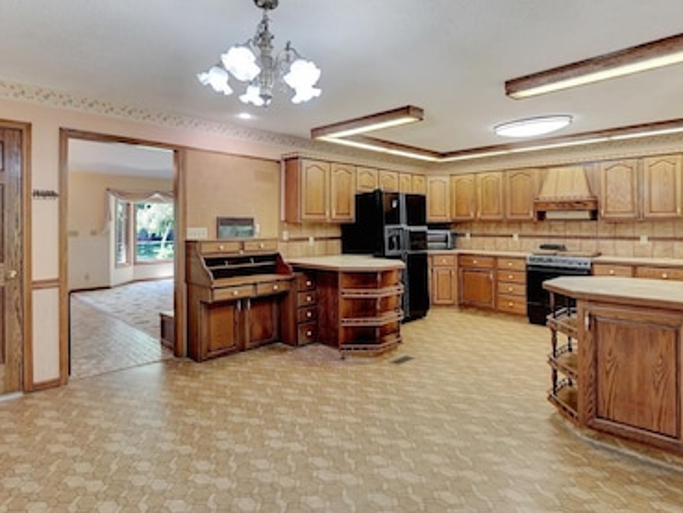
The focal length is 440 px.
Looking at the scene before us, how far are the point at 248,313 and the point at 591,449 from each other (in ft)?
10.7

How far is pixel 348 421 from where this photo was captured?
304 cm

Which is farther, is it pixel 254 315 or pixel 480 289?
pixel 480 289

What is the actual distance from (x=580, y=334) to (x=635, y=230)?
12.5ft

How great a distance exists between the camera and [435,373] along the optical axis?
12.9ft

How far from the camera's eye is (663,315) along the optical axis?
2.25 m

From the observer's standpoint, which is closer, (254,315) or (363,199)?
(254,315)

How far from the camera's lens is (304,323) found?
487 cm

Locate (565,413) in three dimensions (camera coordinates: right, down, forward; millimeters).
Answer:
(1432, 985, 2797)

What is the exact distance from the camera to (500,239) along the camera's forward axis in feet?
22.2

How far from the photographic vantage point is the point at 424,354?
14.6ft

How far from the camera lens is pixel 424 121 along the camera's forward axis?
460cm

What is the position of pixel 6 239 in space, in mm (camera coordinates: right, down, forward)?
(-2544, -148, 3577)

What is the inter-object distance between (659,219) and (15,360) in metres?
6.57

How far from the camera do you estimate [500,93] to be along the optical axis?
3.56 metres

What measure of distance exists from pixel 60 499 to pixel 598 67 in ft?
12.6

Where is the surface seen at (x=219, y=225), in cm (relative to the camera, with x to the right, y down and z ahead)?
(-127, -36, 482)

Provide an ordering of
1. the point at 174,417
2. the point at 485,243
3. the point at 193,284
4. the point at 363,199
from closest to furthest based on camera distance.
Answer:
the point at 174,417
the point at 193,284
the point at 363,199
the point at 485,243

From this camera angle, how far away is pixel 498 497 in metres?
2.16

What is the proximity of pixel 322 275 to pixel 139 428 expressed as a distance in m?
2.30

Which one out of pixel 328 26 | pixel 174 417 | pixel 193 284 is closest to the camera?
pixel 328 26

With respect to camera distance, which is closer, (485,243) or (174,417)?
(174,417)

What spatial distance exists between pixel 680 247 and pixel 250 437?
526cm
